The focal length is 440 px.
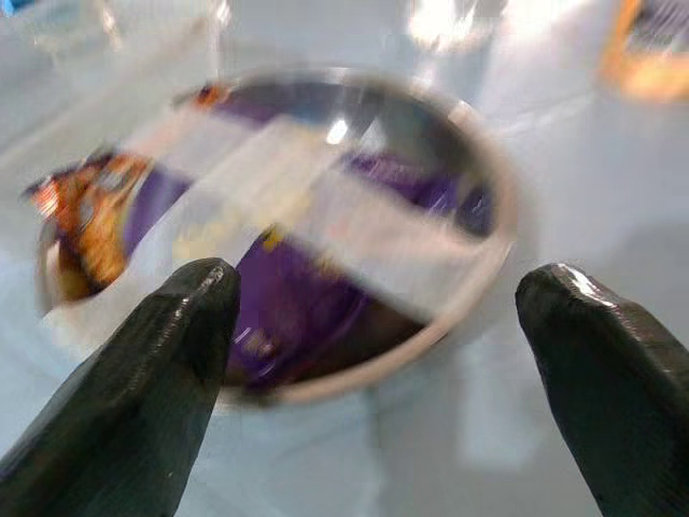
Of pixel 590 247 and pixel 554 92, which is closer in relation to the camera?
pixel 590 247

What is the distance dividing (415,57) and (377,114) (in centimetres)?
9.5

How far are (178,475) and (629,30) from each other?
29.7 centimetres

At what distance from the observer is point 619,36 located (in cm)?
25.0

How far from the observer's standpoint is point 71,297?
14.0cm

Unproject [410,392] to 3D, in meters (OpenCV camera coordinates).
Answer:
(0.021, 0.044, 0.138)

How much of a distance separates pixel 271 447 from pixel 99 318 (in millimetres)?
65

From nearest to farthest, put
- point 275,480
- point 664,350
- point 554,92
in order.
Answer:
point 664,350, point 275,480, point 554,92

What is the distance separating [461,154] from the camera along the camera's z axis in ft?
0.60

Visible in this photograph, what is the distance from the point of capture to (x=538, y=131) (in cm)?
22.4

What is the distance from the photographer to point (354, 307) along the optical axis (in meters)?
0.14

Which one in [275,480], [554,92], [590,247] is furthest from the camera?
[554,92]

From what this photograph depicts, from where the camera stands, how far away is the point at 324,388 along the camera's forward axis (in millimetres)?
129

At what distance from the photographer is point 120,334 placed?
0.07m

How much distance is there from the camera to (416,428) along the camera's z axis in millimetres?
133

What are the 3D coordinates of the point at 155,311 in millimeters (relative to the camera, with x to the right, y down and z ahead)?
(-31, 10, 71)

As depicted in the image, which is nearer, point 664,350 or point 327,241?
point 664,350

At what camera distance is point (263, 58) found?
0.29m

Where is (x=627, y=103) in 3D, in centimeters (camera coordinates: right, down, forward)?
(15.0, -7.9, 23.1)

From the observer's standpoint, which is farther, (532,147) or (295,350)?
(532,147)

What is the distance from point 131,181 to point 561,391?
155 millimetres
